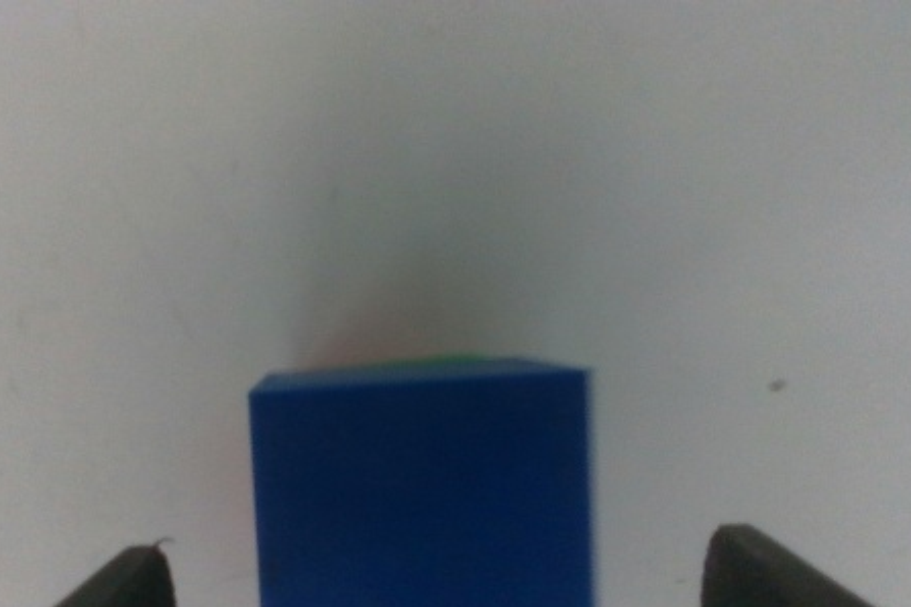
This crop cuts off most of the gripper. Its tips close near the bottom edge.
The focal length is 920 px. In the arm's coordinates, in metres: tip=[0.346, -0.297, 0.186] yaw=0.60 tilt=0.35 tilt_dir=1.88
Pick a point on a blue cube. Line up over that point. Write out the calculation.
Blue cube: at (422, 455)
Going straight down, the gripper lands at: (424, 537)
Error right in the image ≈ 0.000 m
Error up in the image ≈ 0.013 m
Image right, in the arm's axes = (cos(yaw), sin(yaw)) = (cos(0.60), sin(0.60)) = (0.825, 0.565)
Image up, in the arm's axes = (-sin(yaw), cos(yaw)) = (-0.565, 0.825)
Move = error right × image right + error up × image up = 0.000 × (0.825, 0.565) + 0.013 × (-0.565, 0.825) = (-0.007, 0.011) m
New position = tip + move = (0.346, -0.297) + (-0.007, 0.011) = (0.339, -0.286) m
Distance to move = √((-0.007)² + 0.011²) = 0.013 m
Already lined up (within 0.02 m)? 0.013 < 0.02, so yes
